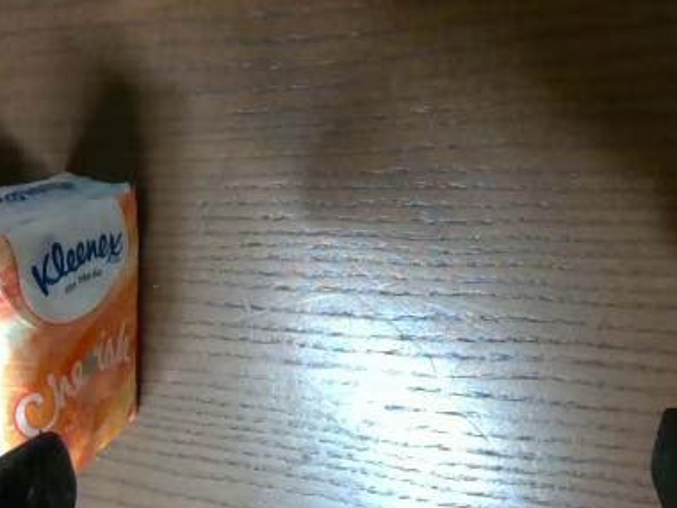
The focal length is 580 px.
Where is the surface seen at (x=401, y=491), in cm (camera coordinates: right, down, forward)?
(1.8, 6.7, 16.2)

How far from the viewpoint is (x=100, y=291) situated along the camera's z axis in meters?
0.14

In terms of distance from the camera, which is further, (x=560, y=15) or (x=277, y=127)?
(x=277, y=127)

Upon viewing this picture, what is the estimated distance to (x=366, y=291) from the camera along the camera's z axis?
148mm

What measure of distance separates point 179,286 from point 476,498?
101 millimetres

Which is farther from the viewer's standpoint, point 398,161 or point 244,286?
point 244,286

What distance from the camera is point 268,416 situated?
16.7 cm

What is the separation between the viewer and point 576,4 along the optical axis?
11.8 cm

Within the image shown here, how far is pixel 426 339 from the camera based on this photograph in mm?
147

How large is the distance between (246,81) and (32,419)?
0.302 ft

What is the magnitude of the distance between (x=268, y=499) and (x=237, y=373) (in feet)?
0.14

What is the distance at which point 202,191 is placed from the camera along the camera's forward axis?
5.99 inches

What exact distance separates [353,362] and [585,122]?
3.21 inches

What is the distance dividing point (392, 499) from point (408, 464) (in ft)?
0.04

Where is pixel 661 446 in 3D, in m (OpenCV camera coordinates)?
(0.053, 0.031, 0.092)

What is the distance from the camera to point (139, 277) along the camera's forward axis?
0.17m

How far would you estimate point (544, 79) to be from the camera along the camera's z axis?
0.12 meters

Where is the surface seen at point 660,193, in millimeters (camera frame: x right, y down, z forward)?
(70, -13, 123)

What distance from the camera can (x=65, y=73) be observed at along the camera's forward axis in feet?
0.50

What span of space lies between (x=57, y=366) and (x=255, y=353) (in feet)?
0.17
